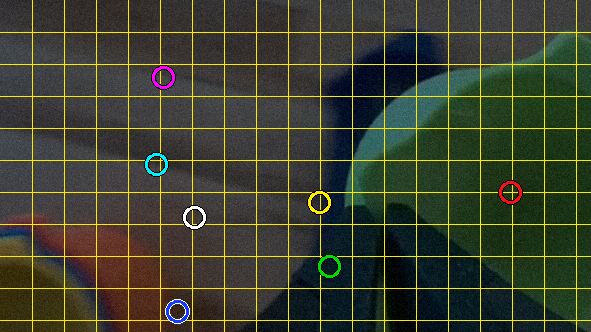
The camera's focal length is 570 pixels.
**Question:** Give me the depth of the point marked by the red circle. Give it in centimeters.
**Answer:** Roughly 14 centimeters from the viewpoint.

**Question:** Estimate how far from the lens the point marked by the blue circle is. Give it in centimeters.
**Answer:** 28 centimeters.

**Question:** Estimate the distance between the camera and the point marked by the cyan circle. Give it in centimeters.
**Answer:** Somewhere near 28 centimeters.

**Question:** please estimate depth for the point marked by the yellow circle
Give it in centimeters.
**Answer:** Its depth is about 26 centimeters.

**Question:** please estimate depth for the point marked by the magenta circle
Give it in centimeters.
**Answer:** Maybe 28 centimeters.

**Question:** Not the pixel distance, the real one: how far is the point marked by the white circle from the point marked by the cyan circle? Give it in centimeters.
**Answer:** That's roughly 3 centimeters.

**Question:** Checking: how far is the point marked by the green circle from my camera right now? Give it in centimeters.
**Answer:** The point marked by the green circle sits about 8 centimeters away.

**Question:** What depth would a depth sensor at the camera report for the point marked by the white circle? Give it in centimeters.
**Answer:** Its depth is about 28 centimeters.

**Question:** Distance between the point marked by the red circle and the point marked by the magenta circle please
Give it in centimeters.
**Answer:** About 19 centimeters apart.

